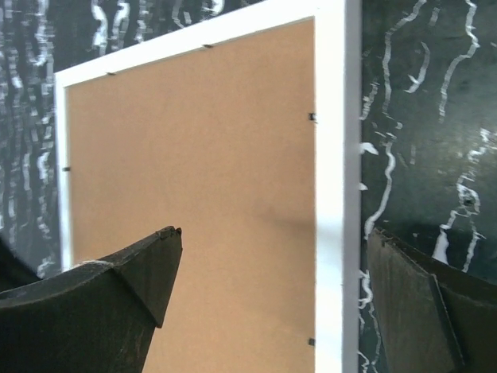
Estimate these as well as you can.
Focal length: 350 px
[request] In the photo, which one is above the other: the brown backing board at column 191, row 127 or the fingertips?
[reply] the brown backing board at column 191, row 127
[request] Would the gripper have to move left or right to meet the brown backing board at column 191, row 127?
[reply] left
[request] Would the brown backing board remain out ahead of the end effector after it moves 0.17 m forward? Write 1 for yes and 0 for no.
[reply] 0
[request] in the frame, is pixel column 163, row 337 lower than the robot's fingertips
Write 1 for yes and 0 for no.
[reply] 1
